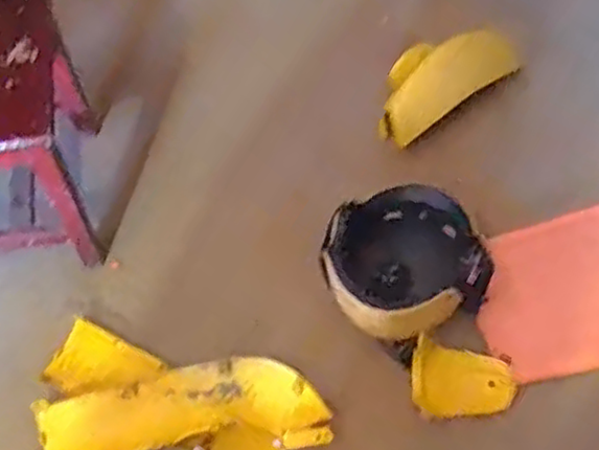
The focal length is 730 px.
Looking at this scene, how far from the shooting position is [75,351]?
1067 mm

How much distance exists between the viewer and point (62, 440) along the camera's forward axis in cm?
100.2

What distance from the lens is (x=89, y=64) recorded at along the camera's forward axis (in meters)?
1.410

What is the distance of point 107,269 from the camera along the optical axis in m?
1.097

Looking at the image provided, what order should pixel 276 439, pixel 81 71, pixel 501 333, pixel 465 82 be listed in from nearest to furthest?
pixel 276 439 → pixel 501 333 → pixel 465 82 → pixel 81 71

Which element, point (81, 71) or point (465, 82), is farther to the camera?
point (81, 71)

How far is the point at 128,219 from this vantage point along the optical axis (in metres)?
1.179

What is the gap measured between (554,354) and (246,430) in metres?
0.461

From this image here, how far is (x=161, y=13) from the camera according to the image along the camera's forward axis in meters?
1.491

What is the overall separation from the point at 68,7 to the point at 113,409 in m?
0.834

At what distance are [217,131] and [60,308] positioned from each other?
0.444 m

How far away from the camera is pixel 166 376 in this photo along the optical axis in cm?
103.2

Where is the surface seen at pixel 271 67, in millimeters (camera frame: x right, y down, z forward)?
(-55, -307, 1429)

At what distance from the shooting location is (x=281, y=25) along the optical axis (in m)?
1.462

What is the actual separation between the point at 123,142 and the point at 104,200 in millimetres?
108

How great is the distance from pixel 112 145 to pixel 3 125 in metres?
0.347

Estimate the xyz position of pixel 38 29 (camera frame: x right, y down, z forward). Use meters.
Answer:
(-0.346, -0.258, 0.978)

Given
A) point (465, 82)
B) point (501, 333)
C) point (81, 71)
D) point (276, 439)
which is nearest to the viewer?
point (276, 439)

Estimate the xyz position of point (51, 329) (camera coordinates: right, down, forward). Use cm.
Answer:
(-36.1, 15.1, 107.4)

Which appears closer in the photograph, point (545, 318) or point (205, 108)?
point (545, 318)

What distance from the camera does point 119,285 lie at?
3.589 ft

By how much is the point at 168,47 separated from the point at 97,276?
56.9 cm

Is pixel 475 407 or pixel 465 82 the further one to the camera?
pixel 465 82
